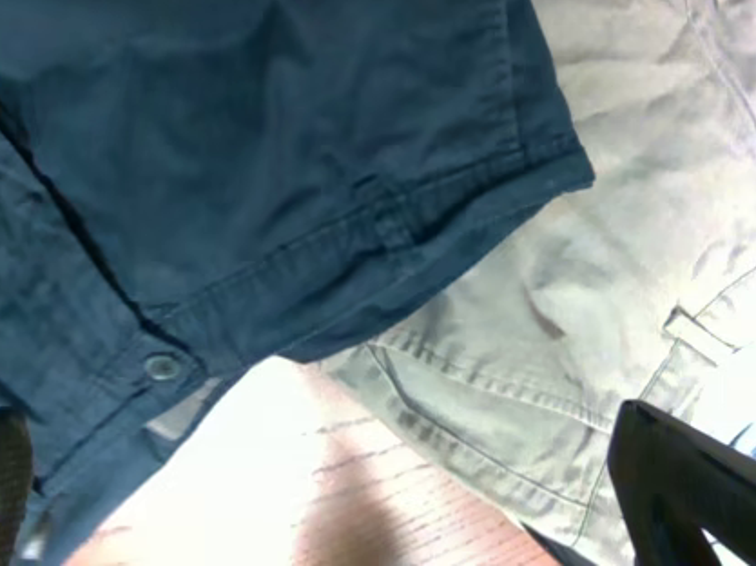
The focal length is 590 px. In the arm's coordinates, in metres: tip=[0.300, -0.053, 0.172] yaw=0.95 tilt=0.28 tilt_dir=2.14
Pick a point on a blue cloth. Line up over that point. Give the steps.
Blue cloth: pixel (142, 138)
Spot straight below the gripper: (280, 266)
Offset right in the picture ≈ -0.052 m
Offset up in the picture ≈ 0.049 m
Picture right, in the arm's axes = (cos(yaw), sin(yaw)) = (cos(0.95), sin(0.95)) = (0.582, 0.813)
Picture up, in the arm's axes = (-sin(yaw), cos(yaw)) = (-0.813, 0.582)
Move = offset right × picture right + offset up × picture up = -0.052 × (0.582, 0.813) + 0.049 × (-0.813, 0.582) = (-0.070, -0.014) m
Target = tip + move = (0.300, -0.053) + (-0.070, -0.014) = (0.230, -0.067) m
Length of the move = √((-0.070)² + (-0.014)²) = 0.071 m
Already lined up (within 0.02 m)? 0.071 ≥ 0.02, so no
